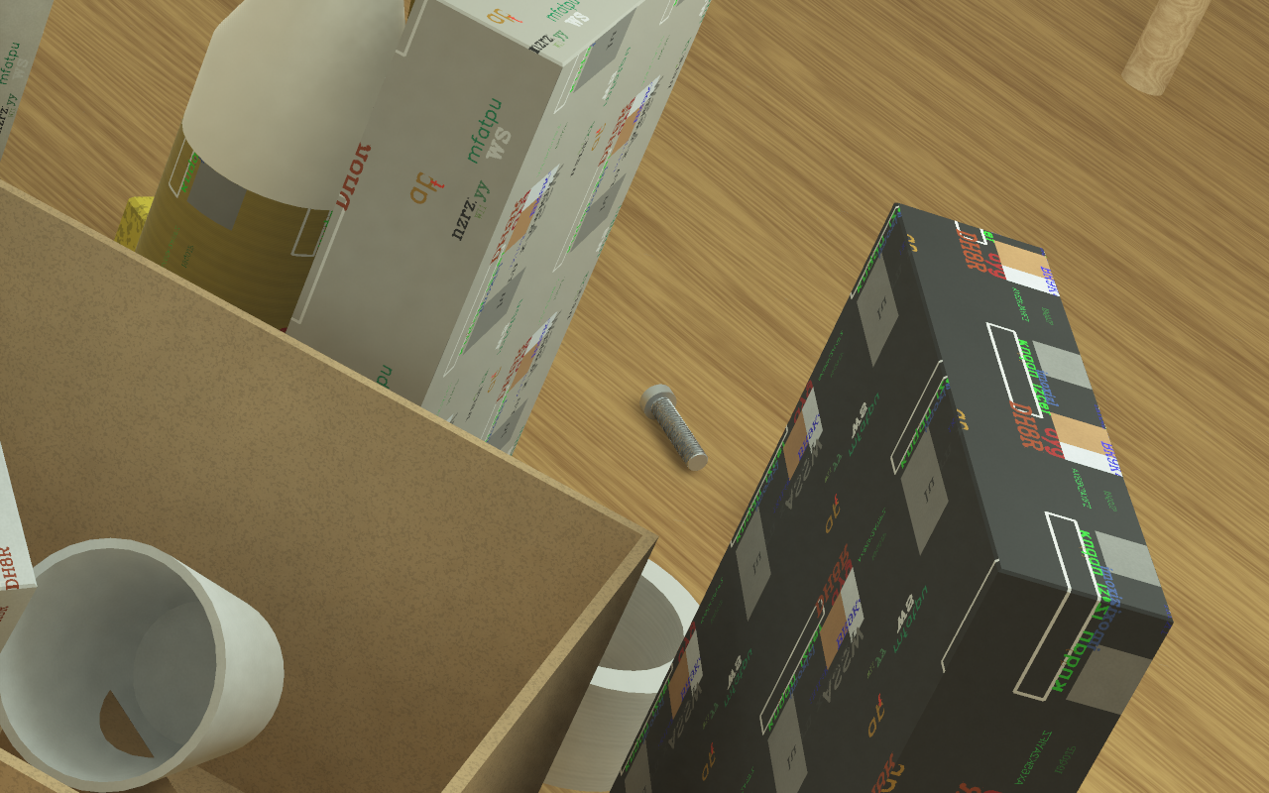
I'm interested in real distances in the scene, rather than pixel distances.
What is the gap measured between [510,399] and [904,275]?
289 millimetres

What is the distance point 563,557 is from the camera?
1.104 m

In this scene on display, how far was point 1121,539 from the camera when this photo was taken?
0.930 metres

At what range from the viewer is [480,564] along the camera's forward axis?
1.115m

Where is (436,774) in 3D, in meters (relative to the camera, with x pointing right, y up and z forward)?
(-0.067, -0.128, 1.152)

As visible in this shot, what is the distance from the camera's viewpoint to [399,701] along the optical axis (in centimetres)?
114.6

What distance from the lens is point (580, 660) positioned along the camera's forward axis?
1061 millimetres

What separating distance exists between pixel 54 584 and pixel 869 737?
25.6 cm

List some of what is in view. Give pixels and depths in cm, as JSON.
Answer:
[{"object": "cup", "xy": [138, 655], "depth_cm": 109.1}]

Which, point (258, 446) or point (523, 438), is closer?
point (258, 446)

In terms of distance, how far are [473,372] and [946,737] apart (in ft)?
1.051

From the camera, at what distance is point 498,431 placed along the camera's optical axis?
129.7cm

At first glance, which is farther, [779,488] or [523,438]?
[523,438]

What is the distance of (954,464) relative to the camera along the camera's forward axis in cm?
94.4

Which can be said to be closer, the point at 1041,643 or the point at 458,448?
the point at 1041,643

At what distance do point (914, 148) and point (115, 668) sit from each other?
2.886 feet

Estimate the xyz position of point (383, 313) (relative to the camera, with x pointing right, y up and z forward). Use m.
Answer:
(-0.083, 0.027, 1.125)

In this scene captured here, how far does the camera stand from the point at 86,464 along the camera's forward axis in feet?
3.775
